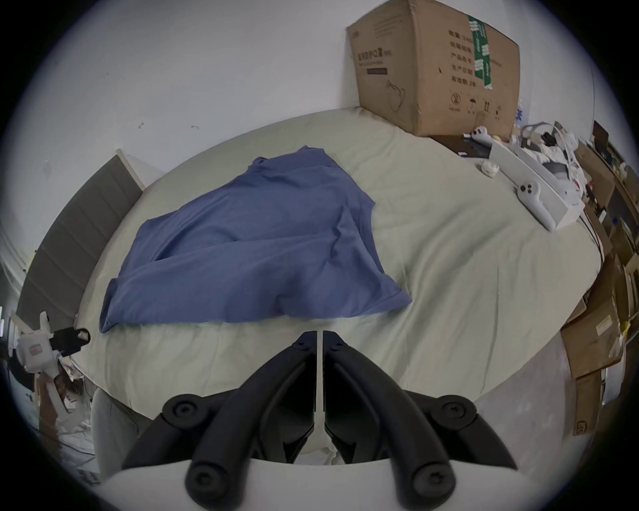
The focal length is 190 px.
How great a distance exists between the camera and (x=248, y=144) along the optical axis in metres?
0.652

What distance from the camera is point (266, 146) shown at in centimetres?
56.8

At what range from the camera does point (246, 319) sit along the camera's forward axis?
20.8 cm

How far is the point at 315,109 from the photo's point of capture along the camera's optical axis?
0.831 metres

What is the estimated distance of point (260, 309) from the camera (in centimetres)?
20.9

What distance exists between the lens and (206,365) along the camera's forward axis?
0.178m

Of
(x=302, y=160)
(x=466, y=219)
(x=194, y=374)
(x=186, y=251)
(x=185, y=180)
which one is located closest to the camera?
(x=194, y=374)

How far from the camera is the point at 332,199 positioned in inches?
11.94

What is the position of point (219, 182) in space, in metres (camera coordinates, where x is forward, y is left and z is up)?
(0.469, 0.287, 0.211)

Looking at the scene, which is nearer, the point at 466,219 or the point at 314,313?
the point at 314,313

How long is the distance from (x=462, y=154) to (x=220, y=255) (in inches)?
23.51

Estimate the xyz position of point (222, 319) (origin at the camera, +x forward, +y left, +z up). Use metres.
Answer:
(0.212, 0.123, -0.081)

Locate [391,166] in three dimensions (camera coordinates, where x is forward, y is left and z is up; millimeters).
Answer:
(354, -154, 191)

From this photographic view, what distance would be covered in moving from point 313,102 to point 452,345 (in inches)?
44.74

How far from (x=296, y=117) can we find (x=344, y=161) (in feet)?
2.212

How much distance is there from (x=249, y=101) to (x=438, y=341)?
1174 mm

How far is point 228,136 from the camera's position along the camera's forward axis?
0.853m

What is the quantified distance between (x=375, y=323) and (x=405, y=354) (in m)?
0.045

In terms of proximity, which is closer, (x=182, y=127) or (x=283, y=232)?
(x=283, y=232)

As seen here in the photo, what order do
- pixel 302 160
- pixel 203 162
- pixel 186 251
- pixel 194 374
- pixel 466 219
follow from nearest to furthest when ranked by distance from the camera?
pixel 194 374
pixel 466 219
pixel 186 251
pixel 302 160
pixel 203 162

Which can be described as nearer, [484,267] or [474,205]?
[484,267]

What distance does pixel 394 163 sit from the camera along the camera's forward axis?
1.183 feet

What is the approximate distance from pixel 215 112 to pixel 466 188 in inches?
45.64
